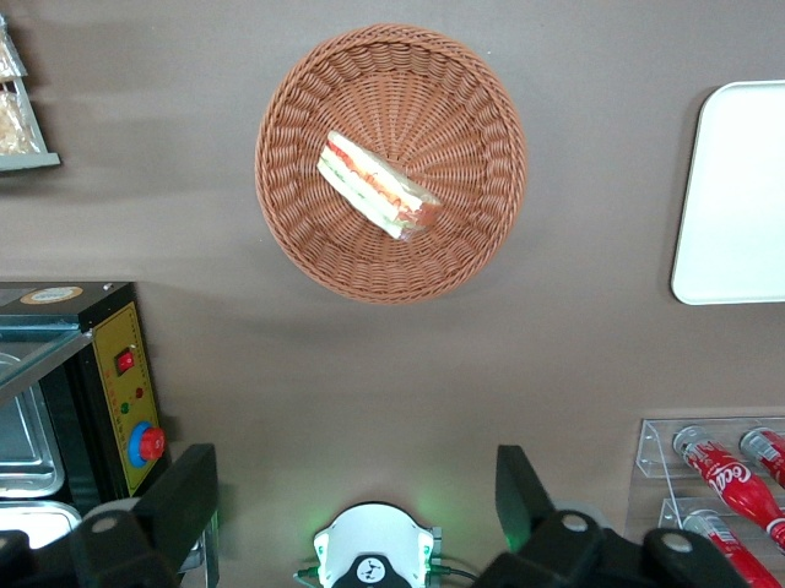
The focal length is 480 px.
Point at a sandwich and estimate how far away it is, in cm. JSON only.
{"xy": [378, 188], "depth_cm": 47.3}
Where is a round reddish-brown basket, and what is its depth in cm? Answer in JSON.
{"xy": [307, 239], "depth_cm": 56.2}
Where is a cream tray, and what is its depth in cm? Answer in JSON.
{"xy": [737, 196], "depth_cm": 57.4}
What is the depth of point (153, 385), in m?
0.661
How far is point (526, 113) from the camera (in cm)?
54.2
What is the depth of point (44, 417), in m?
0.532
